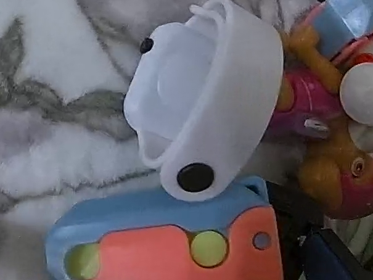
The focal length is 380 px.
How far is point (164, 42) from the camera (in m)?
0.12
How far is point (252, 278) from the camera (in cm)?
9.6
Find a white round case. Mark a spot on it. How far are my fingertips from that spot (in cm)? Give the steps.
Where the fingertips would meet: pixel (143, 223), depth ≈ 13.1 cm
White round case: pixel (208, 101), depth ≈ 8.9 cm
Ahead = object depth - fingertip depth = 8.9 - 13.1 = -4.2 cm
Right of the fingertips ≈ 1.5 cm
Down from the fingertips ≈ -4.0 cm
Total distance = sqrt(ahead^2 + right^2 + down^2) = sqrt((-4.2)^2 + 1.5^2 + (-4.0)^2) = 6.0 cm
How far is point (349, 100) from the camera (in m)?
0.10
